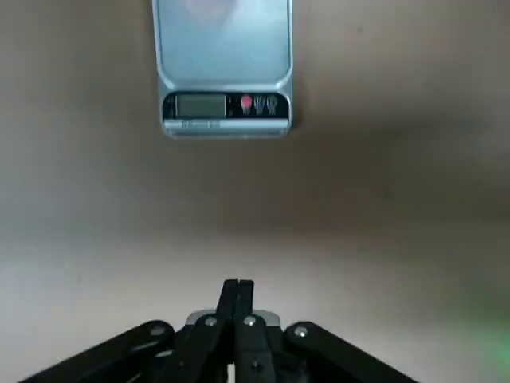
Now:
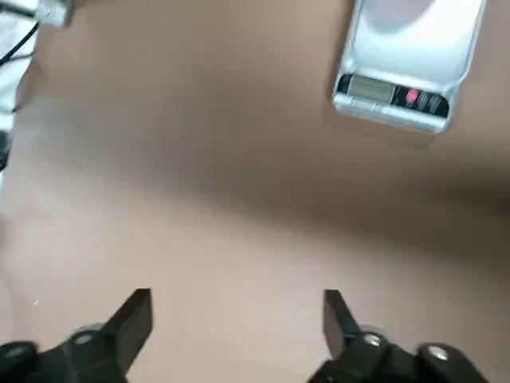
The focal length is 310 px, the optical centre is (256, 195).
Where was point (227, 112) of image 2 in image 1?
[50, 168]
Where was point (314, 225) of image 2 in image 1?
[187, 261]
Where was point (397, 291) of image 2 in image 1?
[289, 300]
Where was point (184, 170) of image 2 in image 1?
[22, 244]
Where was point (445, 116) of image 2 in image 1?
[287, 116]
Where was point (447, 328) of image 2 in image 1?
[345, 318]
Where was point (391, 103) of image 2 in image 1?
[227, 116]
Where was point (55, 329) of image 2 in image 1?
out of view
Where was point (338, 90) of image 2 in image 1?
[165, 117]
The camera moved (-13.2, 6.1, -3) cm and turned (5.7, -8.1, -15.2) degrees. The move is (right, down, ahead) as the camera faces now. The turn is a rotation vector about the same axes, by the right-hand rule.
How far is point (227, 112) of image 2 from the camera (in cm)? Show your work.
Same point in image 1: (50, 168)
Lens distortion: small
Corrected for the turn = (50, 168) rotated by (-5.7, 8.1, 15.2) degrees = (118, 156)
Parallax in x = 118 - 227 = -109 px
Pixels from centre = 118 - 256 = -138 px
Depth = (focal length * move right - pixels from centre * move ahead) / parallax = (310 * (-13.2) - (-138) * (-3)) / (-109) = (-4092 - 414) / (-109) = -4506 / (-109) = 41.3 cm
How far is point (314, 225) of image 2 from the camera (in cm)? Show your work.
Same point in image 1: (187, 261)
Lens distortion: small
Corrected for the turn = (187, 261) rotated by (-5.7, 8.1, 15.2) degrees = (212, 277)
Parallax in x = 212 - 314 = -102 px
Pixels from centre = 212 - 256 = -44 px
Depth = (focal length * move right - pixels from centre * move ahead) / parallax = (310 * (-13.2) - (-44) * (-3)) / (-102) = (-4092 - 132) / (-102) = -4224 / (-102) = 41.4 cm
